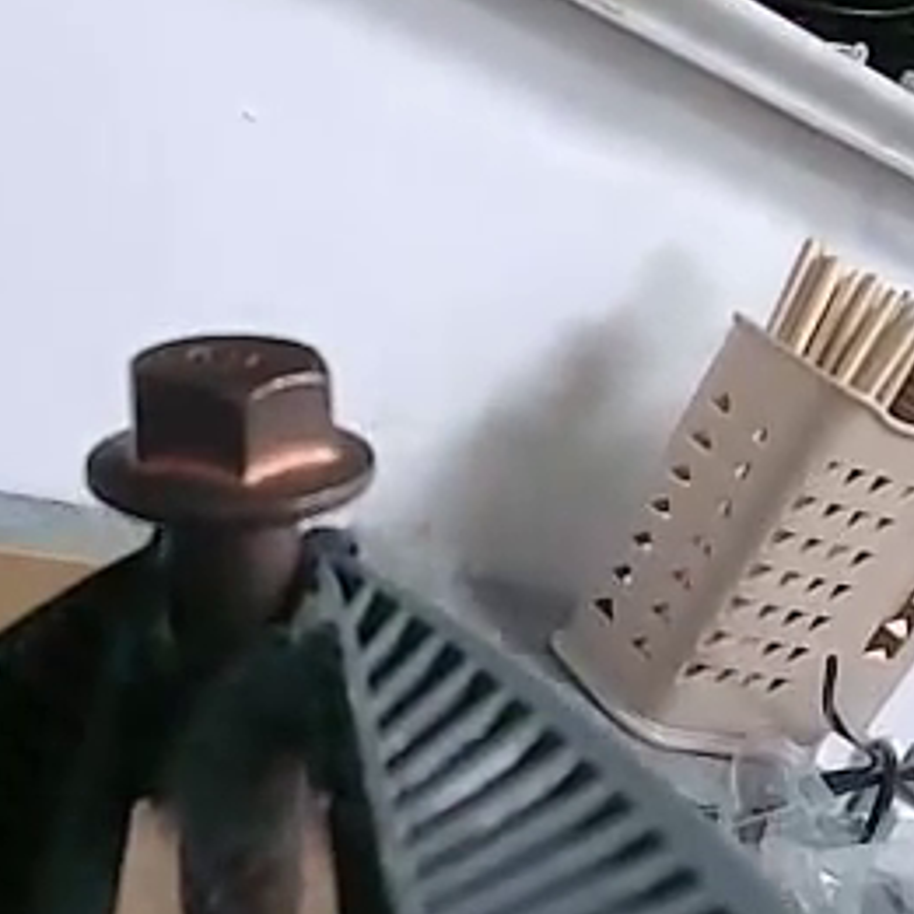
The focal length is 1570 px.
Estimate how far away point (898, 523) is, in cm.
61.4
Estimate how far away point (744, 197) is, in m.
0.664
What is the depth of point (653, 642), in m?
0.607
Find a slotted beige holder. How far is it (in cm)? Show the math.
Position in the image: (810, 530)
Edge pixels: (694, 748), (884, 409)
Size in pixels = √((884 − 694)² + (748 − 409)²) = 389 px
True size ≈ 15.2 cm
Distance = focal length × true size / size in pixels = 1570 × 15.2 / 389 = 61.3 cm
